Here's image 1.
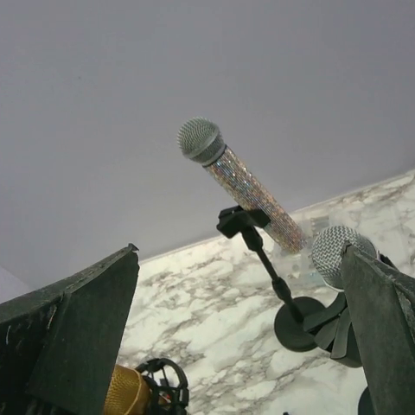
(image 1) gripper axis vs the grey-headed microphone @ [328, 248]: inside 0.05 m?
No.
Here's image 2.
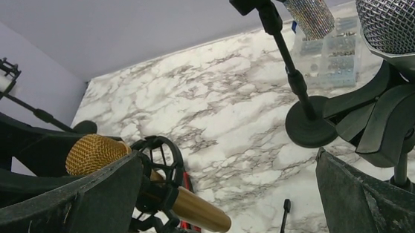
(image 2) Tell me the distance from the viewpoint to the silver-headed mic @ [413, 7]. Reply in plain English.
It's 0.120 m away.
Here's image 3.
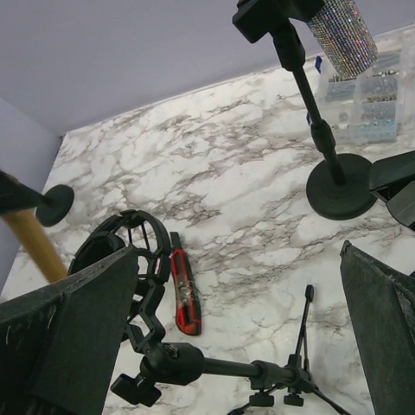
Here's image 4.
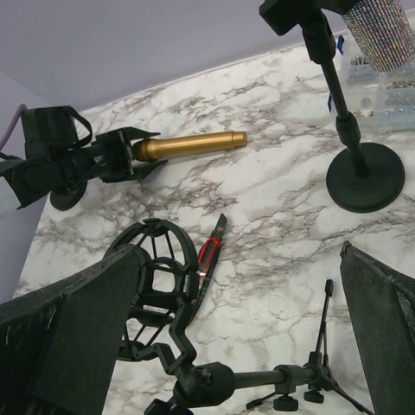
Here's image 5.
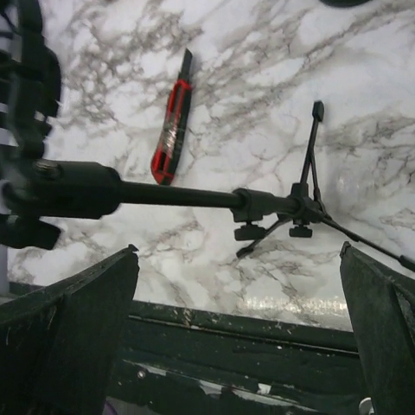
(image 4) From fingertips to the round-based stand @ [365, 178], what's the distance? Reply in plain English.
approx 0.376 m
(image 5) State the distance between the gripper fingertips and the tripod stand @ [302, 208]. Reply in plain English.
roughly 0.165 m
